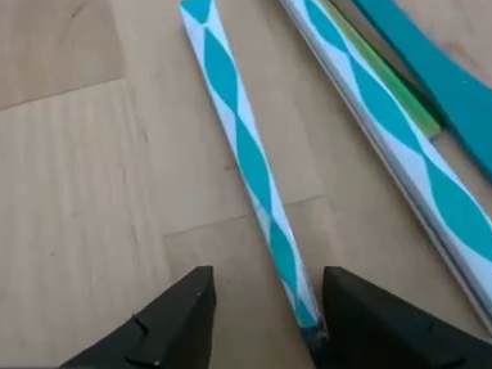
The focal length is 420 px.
Relative to the gripper, how far over to the left or right is the utensil handle at (243, 158)? I need it in cm.
0.6 left
How much left-right adjustment before the fingers are lined up with the teal-and-white handle at (298, 287)? I need it in cm.
0.6 right
What's the image-vertical offset of the utensil handle at (243, 158) from the gripper's line in the wrist camera? I need it in cm.
3.2 up
